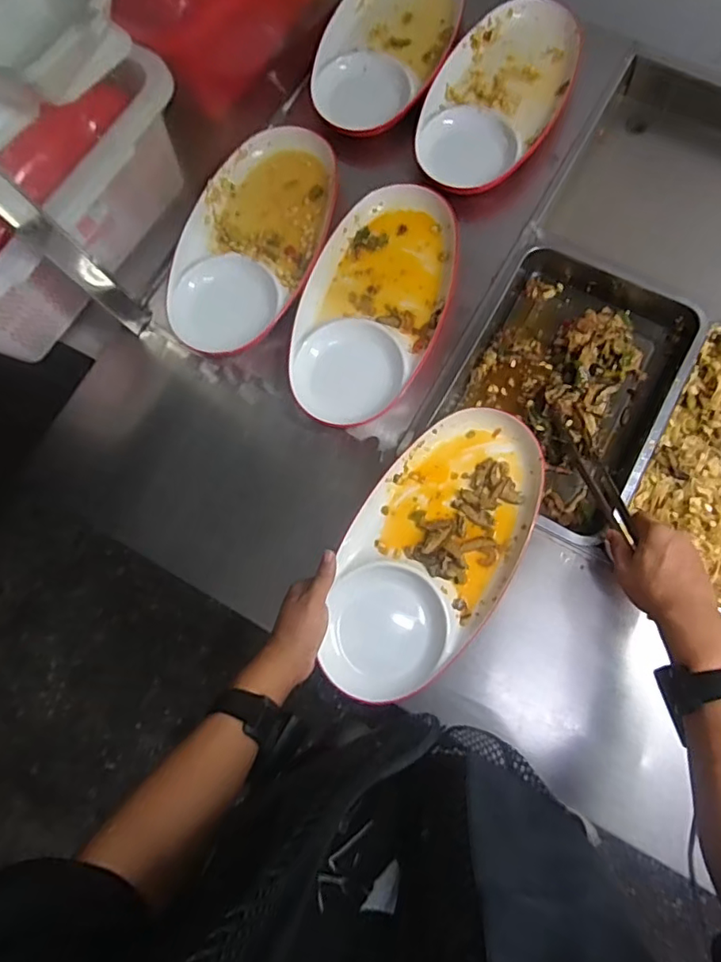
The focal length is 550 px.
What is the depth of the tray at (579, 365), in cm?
69.4
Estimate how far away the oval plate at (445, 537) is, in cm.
61.1
